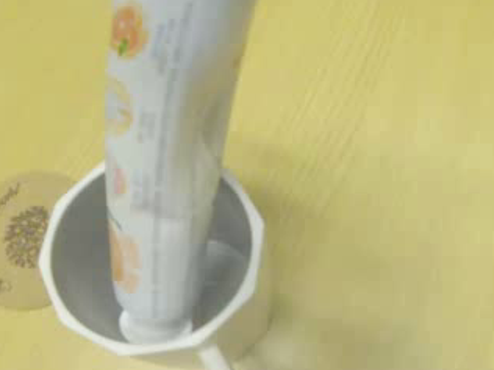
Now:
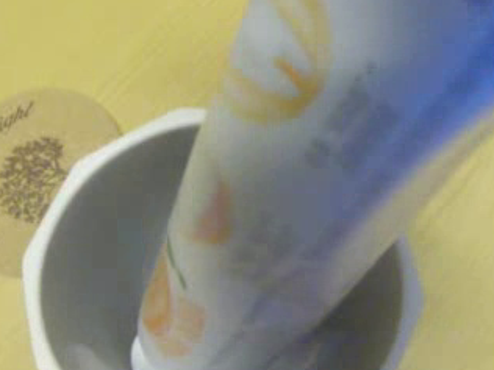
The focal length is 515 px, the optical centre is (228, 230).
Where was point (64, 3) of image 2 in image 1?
[28, 105]
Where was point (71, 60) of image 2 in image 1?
[42, 147]
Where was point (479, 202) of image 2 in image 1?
[359, 193]
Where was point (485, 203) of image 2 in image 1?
[364, 193]
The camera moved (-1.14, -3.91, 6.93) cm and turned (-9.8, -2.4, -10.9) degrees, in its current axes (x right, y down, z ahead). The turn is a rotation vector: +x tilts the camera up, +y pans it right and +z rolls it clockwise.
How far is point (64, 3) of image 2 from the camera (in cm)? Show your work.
In image 1: (28, 105)
Lens distortion: too large to triangulate
Depth: about 24.4 cm
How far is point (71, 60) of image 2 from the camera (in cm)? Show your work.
In image 1: (42, 147)
Lens distortion: too large to triangulate
Depth: about 23.3 cm
